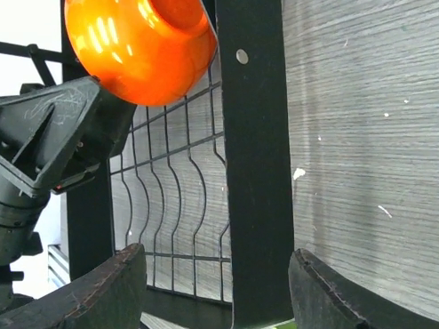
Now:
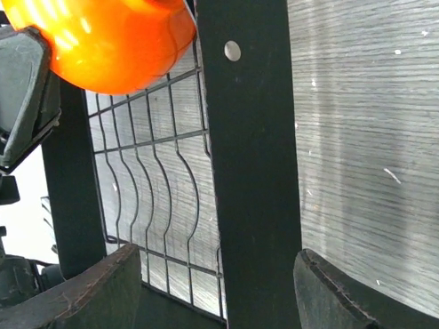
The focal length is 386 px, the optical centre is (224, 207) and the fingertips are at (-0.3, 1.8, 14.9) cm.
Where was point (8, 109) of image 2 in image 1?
[52, 143]
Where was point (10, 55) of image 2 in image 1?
[70, 94]
